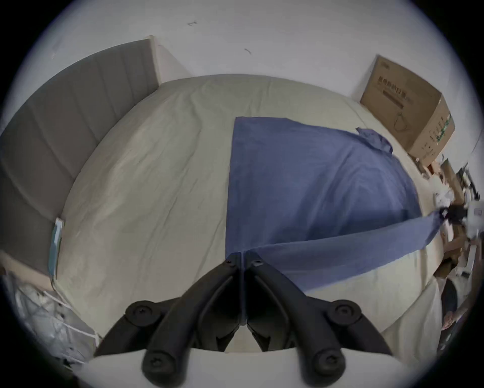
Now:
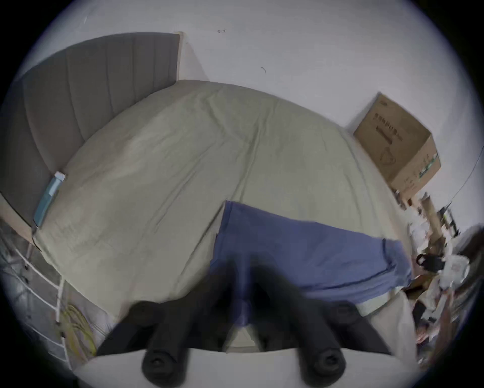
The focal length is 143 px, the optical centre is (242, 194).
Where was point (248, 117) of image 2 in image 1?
[238, 106]
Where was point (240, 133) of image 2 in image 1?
[229, 129]
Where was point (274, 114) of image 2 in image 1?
[269, 96]
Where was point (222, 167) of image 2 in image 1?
[210, 179]
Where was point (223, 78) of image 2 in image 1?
[206, 71]
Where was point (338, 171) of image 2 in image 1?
[354, 151]
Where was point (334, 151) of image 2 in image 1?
[345, 127]
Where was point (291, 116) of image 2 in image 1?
[289, 94]
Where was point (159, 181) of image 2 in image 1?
[142, 212]
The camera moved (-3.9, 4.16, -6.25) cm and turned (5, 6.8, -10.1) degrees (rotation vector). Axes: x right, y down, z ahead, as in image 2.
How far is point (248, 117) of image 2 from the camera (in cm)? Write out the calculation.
Match in image 1: (238, 106)
Lens distortion: too large to triangulate
Estimated depth ≈ 48.4 cm
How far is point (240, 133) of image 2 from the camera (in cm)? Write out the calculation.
Match in image 1: (229, 129)
Lens distortion: too large to triangulate
Estimated depth ≈ 40.0 cm
